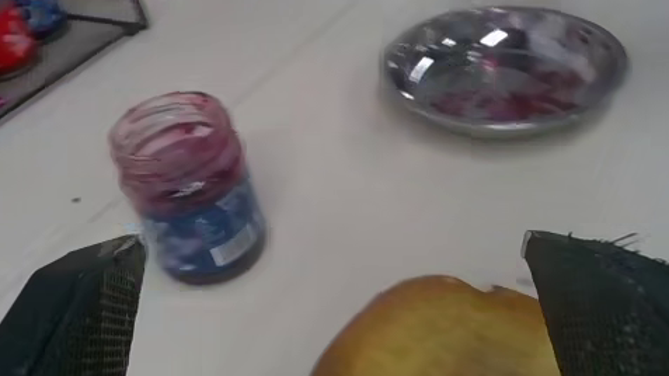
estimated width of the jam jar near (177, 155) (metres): 0.052
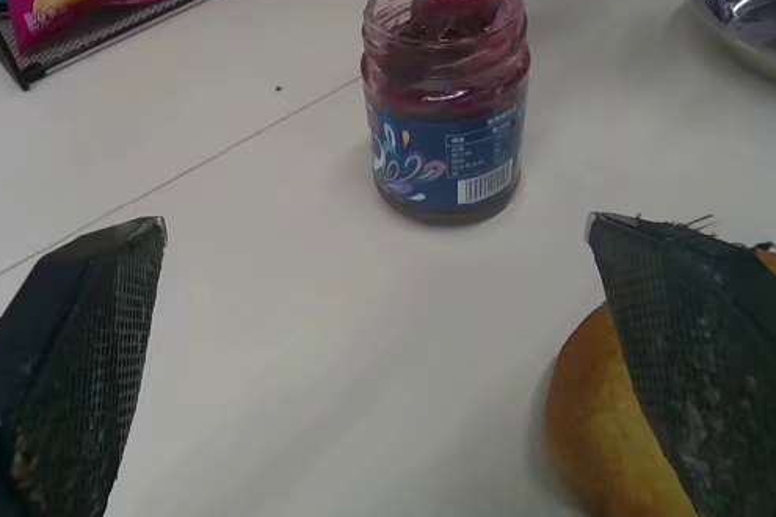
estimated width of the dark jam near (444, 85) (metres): 0.056
